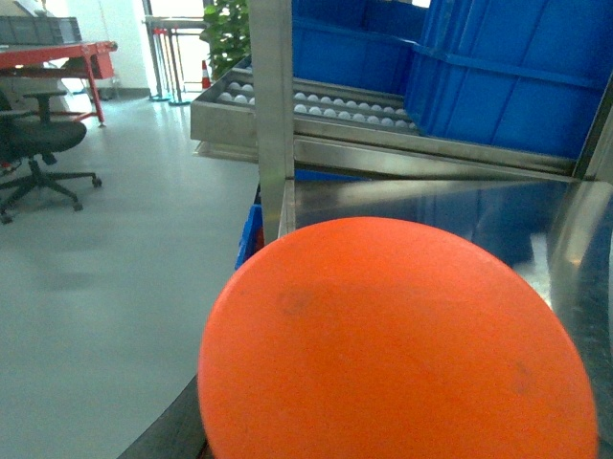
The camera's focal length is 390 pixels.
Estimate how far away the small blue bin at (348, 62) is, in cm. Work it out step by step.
Real size: about 15.3 cm
Endpoints: (345, 84), (354, 31)
Size in pixels = sqrt((354 - 345)^2 + (84 - 31)^2) = 54 px
Depth = focal length * real size / size in pixels = 390 * 15.3 / 54 = 110.5 cm
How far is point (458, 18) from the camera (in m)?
0.728
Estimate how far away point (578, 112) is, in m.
0.762
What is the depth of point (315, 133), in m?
0.739
